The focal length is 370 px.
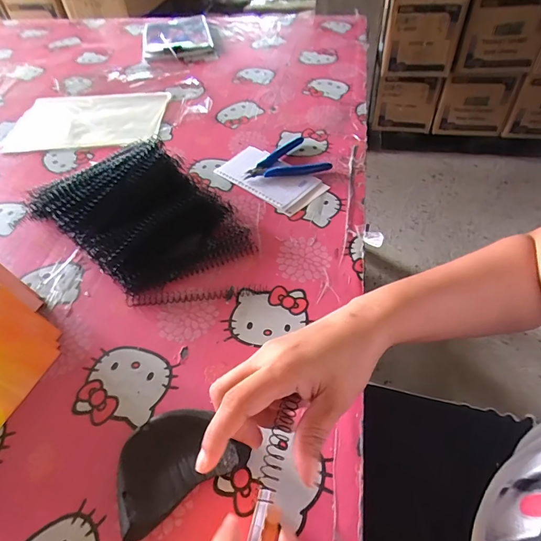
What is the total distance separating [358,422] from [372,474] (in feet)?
0.649

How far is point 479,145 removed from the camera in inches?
73.68

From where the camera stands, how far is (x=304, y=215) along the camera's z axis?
0.480m

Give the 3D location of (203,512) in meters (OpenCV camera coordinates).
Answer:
(-0.051, 0.183, 0.284)

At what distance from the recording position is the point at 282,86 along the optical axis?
701mm

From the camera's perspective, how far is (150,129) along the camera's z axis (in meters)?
0.628

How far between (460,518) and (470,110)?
1814 mm

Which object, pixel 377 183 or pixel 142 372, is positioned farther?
pixel 377 183

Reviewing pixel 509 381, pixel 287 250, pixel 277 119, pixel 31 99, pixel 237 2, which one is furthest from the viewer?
pixel 237 2

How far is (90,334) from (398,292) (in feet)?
0.994

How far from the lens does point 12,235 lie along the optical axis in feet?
1.580

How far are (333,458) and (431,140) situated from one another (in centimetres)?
194.1

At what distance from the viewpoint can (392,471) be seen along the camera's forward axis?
18.16 inches

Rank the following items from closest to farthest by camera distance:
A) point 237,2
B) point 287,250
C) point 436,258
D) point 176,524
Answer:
point 176,524, point 287,250, point 436,258, point 237,2

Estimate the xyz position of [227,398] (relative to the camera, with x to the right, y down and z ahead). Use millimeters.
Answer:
(-25, 74, 218)

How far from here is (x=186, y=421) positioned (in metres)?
0.304

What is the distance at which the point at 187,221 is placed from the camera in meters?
0.448

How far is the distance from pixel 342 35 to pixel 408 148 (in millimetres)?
1211

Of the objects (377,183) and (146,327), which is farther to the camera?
(377,183)

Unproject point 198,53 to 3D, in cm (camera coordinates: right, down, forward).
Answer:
(-15.5, -46.5, 80.3)

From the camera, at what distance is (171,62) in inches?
31.69

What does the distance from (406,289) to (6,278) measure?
38.5 centimetres
